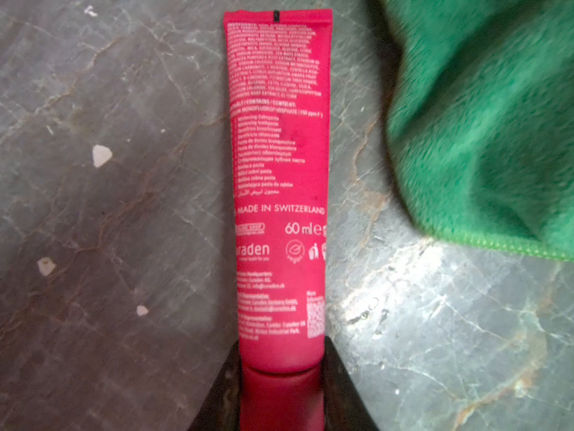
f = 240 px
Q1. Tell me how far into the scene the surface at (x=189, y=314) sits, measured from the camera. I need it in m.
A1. 0.099 m

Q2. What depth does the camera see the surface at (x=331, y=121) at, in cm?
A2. 10.4 cm

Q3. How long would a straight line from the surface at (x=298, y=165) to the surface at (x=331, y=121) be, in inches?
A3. 1.3 in

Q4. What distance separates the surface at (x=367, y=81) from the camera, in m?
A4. 0.105 m

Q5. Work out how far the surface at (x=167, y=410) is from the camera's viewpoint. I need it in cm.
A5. 9.8 cm

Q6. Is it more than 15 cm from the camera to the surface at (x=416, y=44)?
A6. No

